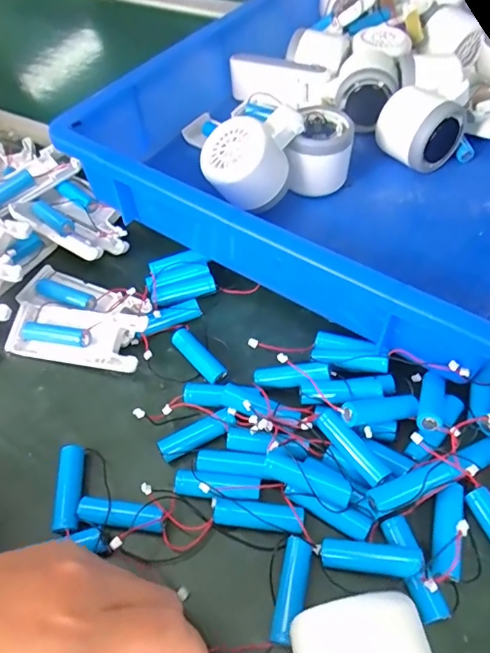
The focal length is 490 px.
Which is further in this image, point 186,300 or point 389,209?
point 389,209

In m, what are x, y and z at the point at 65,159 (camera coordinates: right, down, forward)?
(-0.166, -0.154, 0.450)

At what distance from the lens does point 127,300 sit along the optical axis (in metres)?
0.36

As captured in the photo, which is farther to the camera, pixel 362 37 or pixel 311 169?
pixel 362 37

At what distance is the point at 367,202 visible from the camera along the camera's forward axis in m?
0.41

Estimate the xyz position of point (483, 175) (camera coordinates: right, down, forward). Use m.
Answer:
(0.208, -0.132, 0.424)

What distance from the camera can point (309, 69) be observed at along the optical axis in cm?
46.1

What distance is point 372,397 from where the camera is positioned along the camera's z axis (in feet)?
0.97

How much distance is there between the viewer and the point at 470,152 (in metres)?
0.44

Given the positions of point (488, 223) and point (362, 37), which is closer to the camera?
point (488, 223)

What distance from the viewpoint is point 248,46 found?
497 millimetres

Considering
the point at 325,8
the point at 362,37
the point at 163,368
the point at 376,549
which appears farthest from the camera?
the point at 325,8

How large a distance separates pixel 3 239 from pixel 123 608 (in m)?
0.28

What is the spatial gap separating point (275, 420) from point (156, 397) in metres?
0.09

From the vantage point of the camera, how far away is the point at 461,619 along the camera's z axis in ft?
0.82

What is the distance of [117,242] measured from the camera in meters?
0.40

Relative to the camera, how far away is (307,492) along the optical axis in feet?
0.91

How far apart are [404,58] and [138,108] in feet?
0.82

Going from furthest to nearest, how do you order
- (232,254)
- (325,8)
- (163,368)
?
(325,8) > (232,254) > (163,368)

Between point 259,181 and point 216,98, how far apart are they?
198 mm

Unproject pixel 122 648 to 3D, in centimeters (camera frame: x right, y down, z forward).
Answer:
(-4.7, 12.3, 18.6)

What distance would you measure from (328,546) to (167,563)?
3.61 inches

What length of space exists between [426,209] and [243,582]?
1.035 feet
